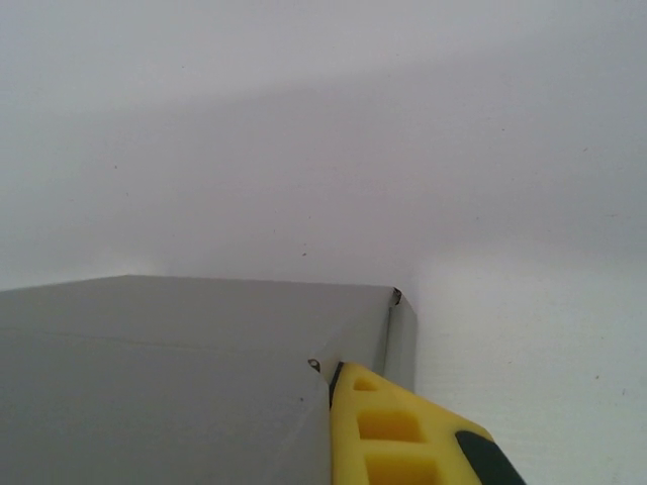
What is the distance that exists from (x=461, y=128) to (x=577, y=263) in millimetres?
86

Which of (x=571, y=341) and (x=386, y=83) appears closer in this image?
(x=571, y=341)

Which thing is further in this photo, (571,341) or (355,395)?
(571,341)

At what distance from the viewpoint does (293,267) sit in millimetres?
219

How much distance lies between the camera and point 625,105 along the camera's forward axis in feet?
0.608

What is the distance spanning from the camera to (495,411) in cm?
17.7

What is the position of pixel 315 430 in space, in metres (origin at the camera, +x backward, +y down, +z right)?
(-0.067, 0.032, -0.002)

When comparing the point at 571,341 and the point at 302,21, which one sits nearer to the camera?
the point at 571,341

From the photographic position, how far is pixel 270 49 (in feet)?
0.828

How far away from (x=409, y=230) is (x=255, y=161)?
0.103 metres

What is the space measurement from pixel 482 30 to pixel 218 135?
165mm

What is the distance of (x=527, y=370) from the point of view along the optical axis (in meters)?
0.176

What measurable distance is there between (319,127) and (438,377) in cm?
14.9

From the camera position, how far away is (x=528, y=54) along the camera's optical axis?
203 millimetres

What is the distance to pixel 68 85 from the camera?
303 millimetres

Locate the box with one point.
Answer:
(162, 384)

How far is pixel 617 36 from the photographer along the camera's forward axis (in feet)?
0.630

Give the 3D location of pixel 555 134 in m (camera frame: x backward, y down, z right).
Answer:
(-0.192, -0.053, 0.113)
